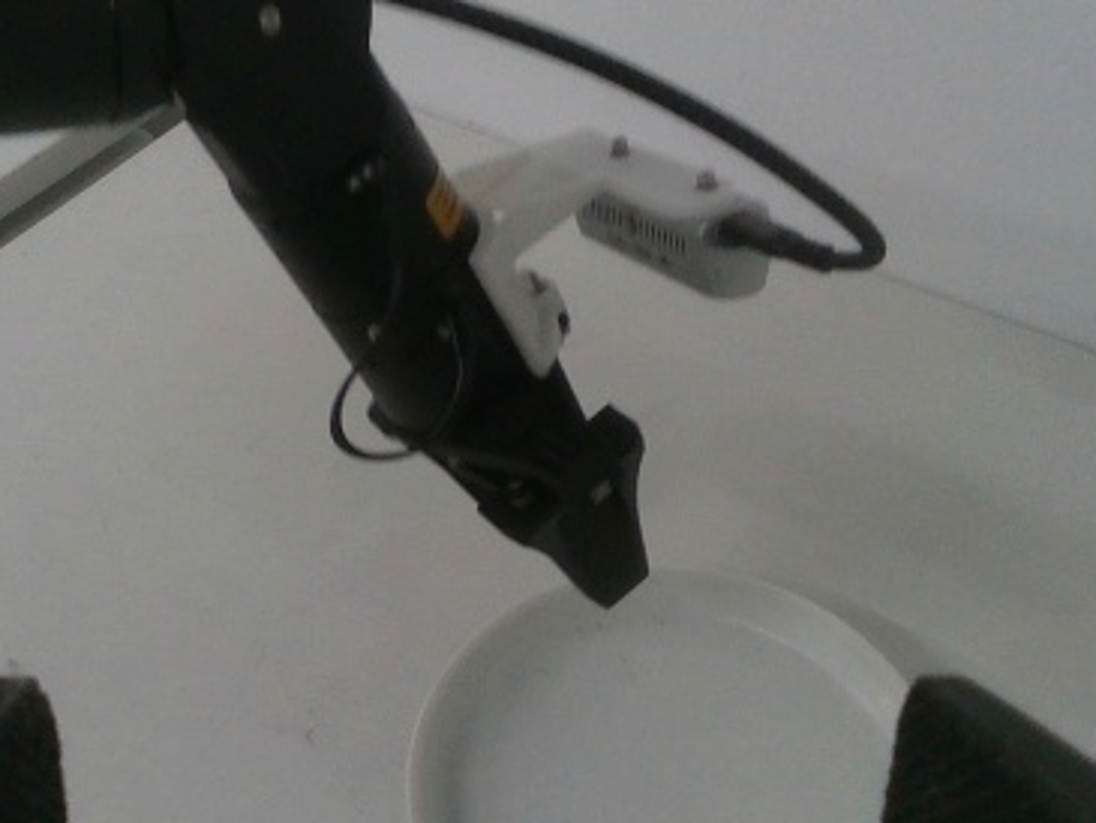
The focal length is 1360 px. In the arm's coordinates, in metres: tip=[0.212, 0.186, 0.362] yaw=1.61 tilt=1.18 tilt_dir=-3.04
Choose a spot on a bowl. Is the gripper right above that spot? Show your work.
Bowl: pixel (674, 752)
Spot straight below the gripper: below the image
Gap right in the image ≈ 0.045 m
Gap up in the image ≈ 0.224 m
Image right, in the arm's axes = (cos(yaw), sin(yaw)) = (cos(1.61), sin(1.61)) = (-0.039, 0.999)
Image up, in the arm's axes = (-sin(yaw), cos(yaw)) = (-0.999, -0.039)
Move = gap right × image right + gap up × image up = 0.045 × (-0.039, 0.999) + 0.224 × (-0.999, -0.039) = (-0.226, 0.036) m
Goal = tip + move = (0.212, 0.186) + (-0.226, 0.036) = (-0.014, 0.222) m
Distance to move = √((-0.226)² + 0.036²) = 0.229 m
Lined up (within 0.02 m)? 0.229 ≥ 0.02, so no
